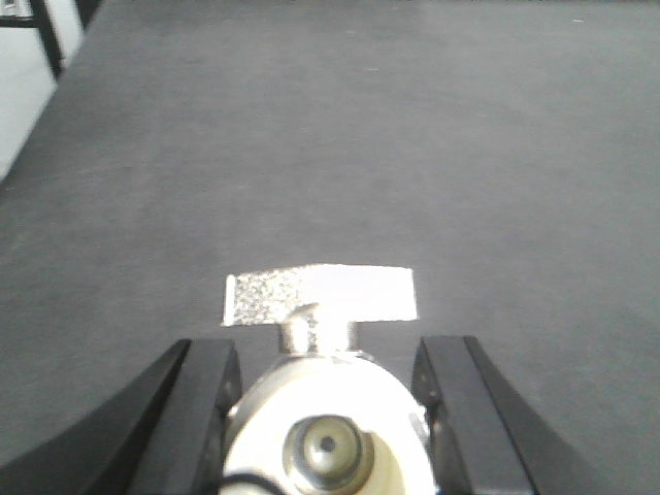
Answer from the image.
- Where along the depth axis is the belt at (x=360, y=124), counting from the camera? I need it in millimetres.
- 628 millimetres
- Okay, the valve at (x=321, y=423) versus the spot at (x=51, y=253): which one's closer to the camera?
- the valve at (x=321, y=423)
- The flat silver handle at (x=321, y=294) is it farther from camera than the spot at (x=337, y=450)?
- yes
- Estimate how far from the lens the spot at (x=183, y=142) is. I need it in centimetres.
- 59.0 centimetres
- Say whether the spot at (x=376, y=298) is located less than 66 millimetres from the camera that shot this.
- no
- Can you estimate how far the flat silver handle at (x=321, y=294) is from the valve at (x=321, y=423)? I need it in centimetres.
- 3.2 centimetres
